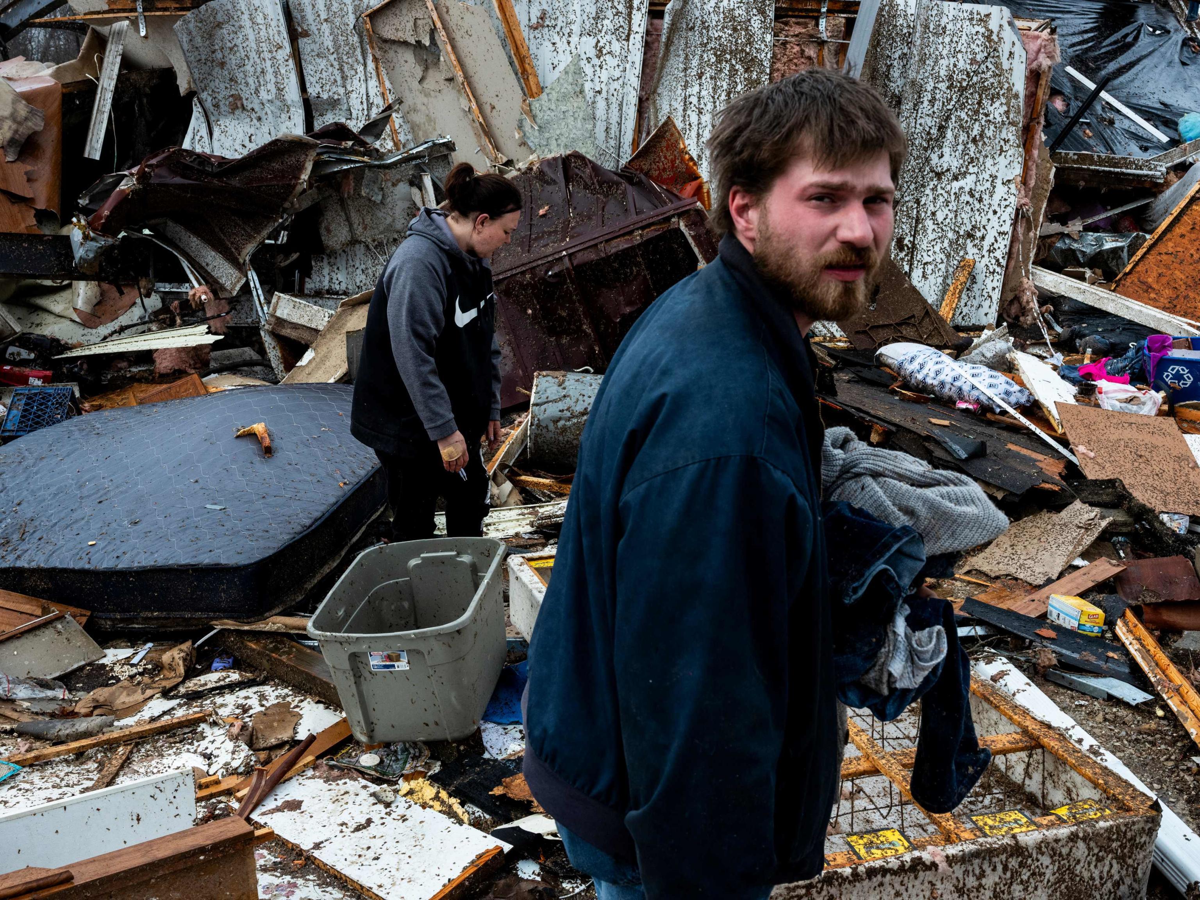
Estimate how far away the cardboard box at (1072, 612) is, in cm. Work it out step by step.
Edge pixels: (1048, 603), (1104, 622)
Physical size ≈ 25.8 cm
Apparent size = √((1104 − 1048)² + (622 − 603)²) = 59 px
Focal length ≈ 840 px
Distance = focal length × physical size / apparent size = 840 × 25.8 / 59 = 367.3 cm
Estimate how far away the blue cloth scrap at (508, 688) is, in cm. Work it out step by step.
Edge pixels: (509, 664), (502, 724)
Physical size ≈ 22.0 cm
Apparent size = √((509 − 502)² + (724 − 664)²) = 60 px
Distance = focal length × physical size / apparent size = 840 × 22.0 / 60 = 308.0 cm
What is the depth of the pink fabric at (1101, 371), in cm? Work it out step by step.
Edge pixels: (1078, 370), (1129, 376)
Physical size ≈ 38.4 cm
Apparent size = √((1129 − 1078)² + (376 − 370)²) = 51 px
Distance = focal length × physical size / apparent size = 840 × 38.4 / 51 = 632.5 cm
